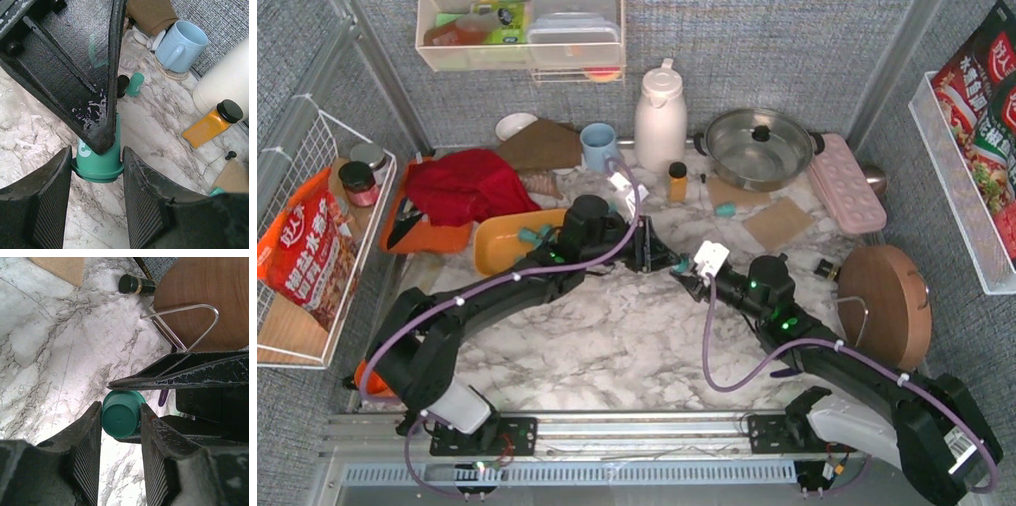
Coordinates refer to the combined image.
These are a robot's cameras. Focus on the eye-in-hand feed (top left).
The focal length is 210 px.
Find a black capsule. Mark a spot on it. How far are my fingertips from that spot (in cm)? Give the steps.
Where the fingertips would meet: pixel (92, 154), depth ≈ 14.9 cm
Black capsule: pixel (123, 85), depth ≈ 39.8 cm
Ahead = object depth - fingertip depth = 39.8 - 14.9 = 24.9 cm
Right of the fingertips ≈ 4.8 cm
Down from the fingertips ≈ -10.1 cm
Distance = √(ahead² + right² + down²) = √(24.9² + 4.8² + (-10.1)²) = 27.3 cm
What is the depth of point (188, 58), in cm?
49.1
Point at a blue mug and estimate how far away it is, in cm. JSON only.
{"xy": [183, 42], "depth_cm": 46.6}
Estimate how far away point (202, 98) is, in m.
0.47
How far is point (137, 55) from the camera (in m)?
0.52
